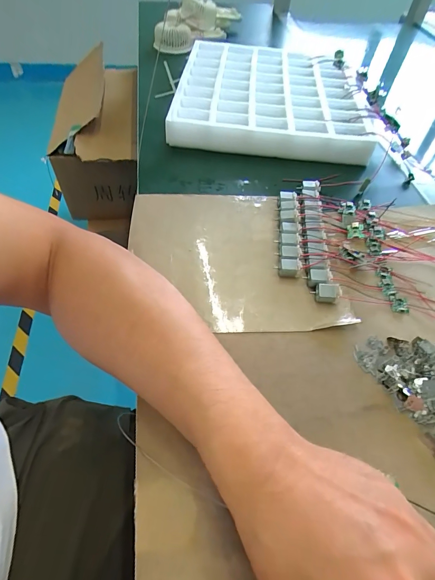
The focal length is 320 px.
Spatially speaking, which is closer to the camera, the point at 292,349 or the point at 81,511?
the point at 292,349

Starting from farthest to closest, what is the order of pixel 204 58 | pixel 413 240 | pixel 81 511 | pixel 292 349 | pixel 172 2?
1. pixel 172 2
2. pixel 204 58
3. pixel 413 240
4. pixel 81 511
5. pixel 292 349

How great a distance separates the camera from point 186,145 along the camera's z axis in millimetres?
491

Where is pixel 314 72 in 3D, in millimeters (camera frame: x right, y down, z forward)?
(182, -407, 600)

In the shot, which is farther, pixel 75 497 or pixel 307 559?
pixel 75 497

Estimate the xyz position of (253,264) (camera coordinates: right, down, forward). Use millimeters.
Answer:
(40, -29, 362)

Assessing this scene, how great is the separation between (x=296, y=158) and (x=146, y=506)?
0.482 metres

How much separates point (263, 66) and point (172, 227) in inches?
16.50

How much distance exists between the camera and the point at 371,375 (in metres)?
0.294

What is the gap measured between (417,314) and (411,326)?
1.7 centimetres

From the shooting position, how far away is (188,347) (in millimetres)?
225

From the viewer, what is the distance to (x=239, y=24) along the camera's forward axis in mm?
768

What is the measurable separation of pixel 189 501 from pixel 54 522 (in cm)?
22.2

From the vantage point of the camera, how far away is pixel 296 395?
281 mm

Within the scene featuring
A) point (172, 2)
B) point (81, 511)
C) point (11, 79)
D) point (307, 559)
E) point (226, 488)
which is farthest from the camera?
point (11, 79)

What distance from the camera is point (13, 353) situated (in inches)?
42.95

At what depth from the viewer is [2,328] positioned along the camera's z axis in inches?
43.45

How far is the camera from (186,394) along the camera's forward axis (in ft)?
0.680

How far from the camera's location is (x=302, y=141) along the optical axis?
1.540 ft

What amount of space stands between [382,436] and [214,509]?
14.7cm

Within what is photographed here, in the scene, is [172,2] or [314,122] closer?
[314,122]

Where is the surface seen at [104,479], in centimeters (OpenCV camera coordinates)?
(-13.2, 22.2, 37.4)

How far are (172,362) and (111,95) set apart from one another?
3.745 feet
